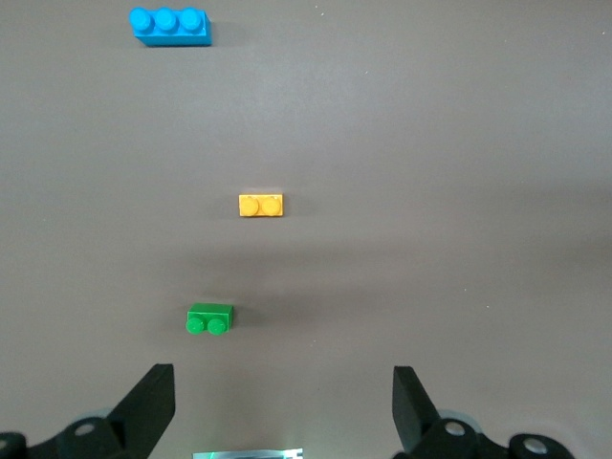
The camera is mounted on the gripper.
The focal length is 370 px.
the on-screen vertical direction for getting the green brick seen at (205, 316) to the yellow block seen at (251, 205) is up
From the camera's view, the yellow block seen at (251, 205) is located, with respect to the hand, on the left.
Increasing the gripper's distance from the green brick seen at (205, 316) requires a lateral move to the right.
